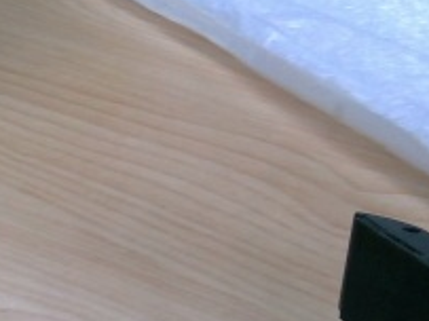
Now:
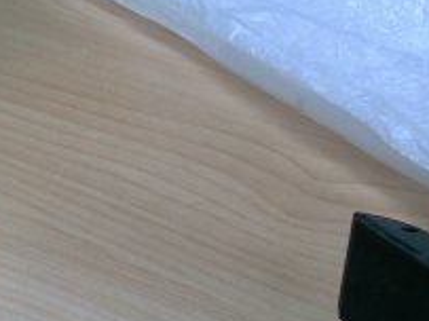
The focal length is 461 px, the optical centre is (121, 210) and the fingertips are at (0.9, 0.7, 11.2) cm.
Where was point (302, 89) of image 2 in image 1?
[342, 97]
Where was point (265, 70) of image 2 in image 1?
[302, 78]
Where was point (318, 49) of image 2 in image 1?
[356, 56]
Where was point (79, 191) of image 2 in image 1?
[119, 199]
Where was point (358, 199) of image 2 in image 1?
[401, 209]
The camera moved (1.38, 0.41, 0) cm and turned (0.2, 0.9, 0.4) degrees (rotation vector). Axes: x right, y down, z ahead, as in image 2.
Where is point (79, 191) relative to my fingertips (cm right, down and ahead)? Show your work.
In image 1: (119, 199)
Lens distortion: small
With the camera's turn undone = (119, 199) rotated by (-0.2, -0.9, -0.4) degrees = (112, 201)
Parallax in x = 112 - 79 = 33 px
Pixels from centre = 112 - 121 = -9 px
Depth = (focal length * move right - pixels from centre * move ahead) / parallax = (461 * 1.38 - (-9) * 0) / 33 = (636.18 - 0) / 33 = 636.18 / 33 = 19.3 cm
Right of the camera = (x - centre x) * depth / focal length = (79 - 121) * 19.3 / 461 = -1.8 cm
Down from the camera = (y - centre y) * depth / focal length = (191 - 210) * 19.3 / 461 = -0.8 cm
From the fingertips = (right, down, depth) - fingertips = (-1.8, -0.8, 19.3) - (0.9, 0.7, 11.2) = (-2.7, -1.5, 8.1) cm
Between the fingers? no
